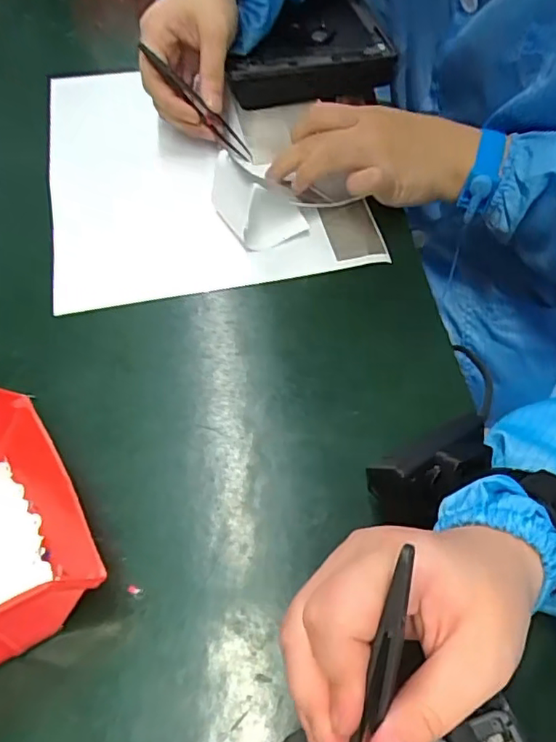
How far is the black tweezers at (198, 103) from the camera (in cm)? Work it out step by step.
Edge pixels: (139, 42), (251, 160)
Physical span across the view ~ 13.1 cm
Apparent span = sqrt((251 - 139)**2 + (160 - 42)**2) = 163 px
Focal length ~ 570 px
Depth = focal length * physical span / apparent span = 570 * 13.1 / 163 = 45.8 cm
